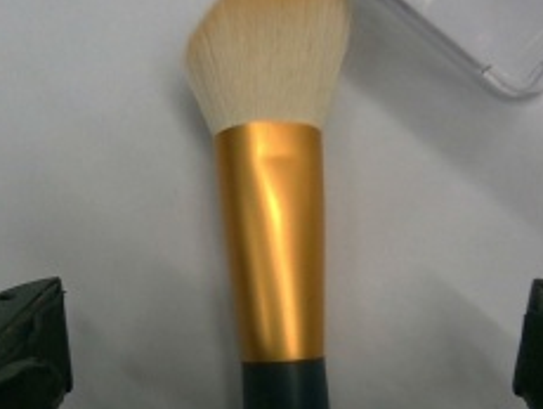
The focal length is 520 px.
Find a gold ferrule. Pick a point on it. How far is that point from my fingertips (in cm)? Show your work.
Where the fingertips would meet: at (283, 308), depth ≈ 11.2 cm
Gold ferrule: at (270, 152), depth ≈ 10.0 cm
Forward = object depth − fingertip depth = 10.0 − 11.2 = -1.2 cm
Right of the fingertips ≈ -0.3 cm
Down from the fingertips ≈ -3.1 cm
Straight-line distance = √(forward² + right² + down²) = √((-1.2)² + (-0.3)² + (-3.1)²) = 3.3 cm
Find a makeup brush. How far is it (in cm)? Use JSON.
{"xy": [270, 39], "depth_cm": 10.0}
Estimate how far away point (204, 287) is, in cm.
11.5
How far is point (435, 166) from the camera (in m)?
0.12
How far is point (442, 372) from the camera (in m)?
0.11
